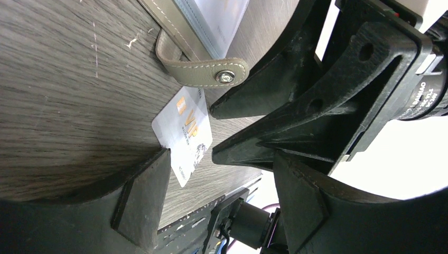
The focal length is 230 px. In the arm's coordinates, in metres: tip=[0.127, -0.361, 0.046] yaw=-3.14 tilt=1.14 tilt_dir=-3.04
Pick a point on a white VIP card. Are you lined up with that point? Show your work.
White VIP card: pixel (181, 123)
Going straight down, the gripper lands at: (216, 154)
Gap right in the picture ≈ 0.008 m, ignoring height (the point only appears left of the landing spot because of the viewpoint)
Gap up in the picture ≈ 0.010 m
Picture right, in the arm's axes = (cos(yaw), sin(yaw)) = (cos(-3.14), sin(-3.14)) = (-1.000, -0.002)
Picture up, in the arm's axes = (-sin(yaw), cos(yaw)) = (0.002, -1.000)
Move = gap right · picture right + gap up · picture up = 0.008 · (-1.000, -0.002) + 0.010 · (0.002, -1.000) = (-0.008, -0.010) m
Target = tip + move = (0.127, -0.361) + (-0.008, -0.010) = (0.119, -0.371) m
Length of the move = √((-0.008)² + (-0.010)²) = 0.013 m
Lined up (within 0.02 m)? 0.013 < 0.02, so yes
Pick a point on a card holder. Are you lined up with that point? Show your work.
Card holder: pixel (204, 72)
Going straight down, the gripper lands at: (216, 154)
Gap right in the picture ≈ 0.000 m
Gap up in the picture ≈ 0.059 m
Picture right, in the arm's axes = (cos(yaw), sin(yaw)) = (cos(-3.14), sin(-3.14)) = (-1.000, -0.002)
Picture up, in the arm's axes = (-sin(yaw), cos(yaw)) = (0.002, -1.000)
Move = gap right · picture right + gap up · picture up = 0.000 · (-1.000, -0.002) + 0.059 · (0.002, -1.000) = (0.000, -0.059) m
Target = tip + move = (0.127, -0.361) + (0.000, -0.059) = (0.127, -0.420) m
Length of the move = √(0.000² + (-0.059)²) = 0.059 m
Lined up (within 0.02 m)? 0.059 ≥ 0.02, so no
